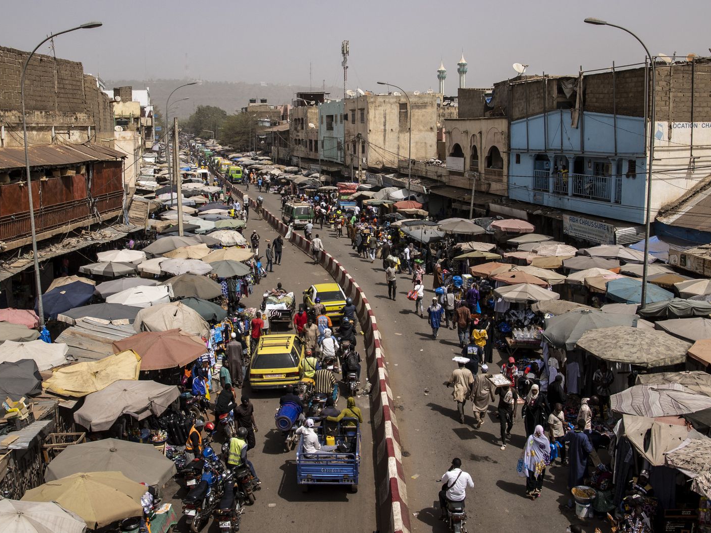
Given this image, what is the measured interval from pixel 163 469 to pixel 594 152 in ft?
74.3

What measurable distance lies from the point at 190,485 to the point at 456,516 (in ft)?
13.9

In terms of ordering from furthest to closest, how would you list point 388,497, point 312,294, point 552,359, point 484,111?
point 484,111 > point 312,294 > point 552,359 > point 388,497

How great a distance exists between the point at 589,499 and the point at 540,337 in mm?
6931

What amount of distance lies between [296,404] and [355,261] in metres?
19.5

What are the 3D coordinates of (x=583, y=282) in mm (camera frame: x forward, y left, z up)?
(19809, -6631, -461)

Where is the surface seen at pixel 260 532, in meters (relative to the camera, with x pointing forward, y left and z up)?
(10.33, 1.44, -4.05)

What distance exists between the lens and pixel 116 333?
16.2m

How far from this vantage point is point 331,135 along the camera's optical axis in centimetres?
6881

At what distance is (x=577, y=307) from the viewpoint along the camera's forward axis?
1685 cm

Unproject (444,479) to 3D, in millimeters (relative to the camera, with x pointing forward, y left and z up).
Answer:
(10190, -1326, -3198)

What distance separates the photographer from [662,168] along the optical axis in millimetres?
24677

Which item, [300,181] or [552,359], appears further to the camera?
[300,181]

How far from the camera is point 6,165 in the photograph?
19122 millimetres

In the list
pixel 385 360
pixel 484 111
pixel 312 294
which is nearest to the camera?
pixel 385 360

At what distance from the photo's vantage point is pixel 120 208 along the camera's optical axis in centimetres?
2979

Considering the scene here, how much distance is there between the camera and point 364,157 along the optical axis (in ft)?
193

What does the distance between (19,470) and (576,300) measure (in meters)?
16.2

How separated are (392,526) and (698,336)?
774cm

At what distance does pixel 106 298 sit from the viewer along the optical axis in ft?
63.6

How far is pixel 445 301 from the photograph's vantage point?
69.0 ft

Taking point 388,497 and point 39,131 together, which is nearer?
point 388,497

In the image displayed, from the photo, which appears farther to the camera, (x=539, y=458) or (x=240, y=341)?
(x=240, y=341)
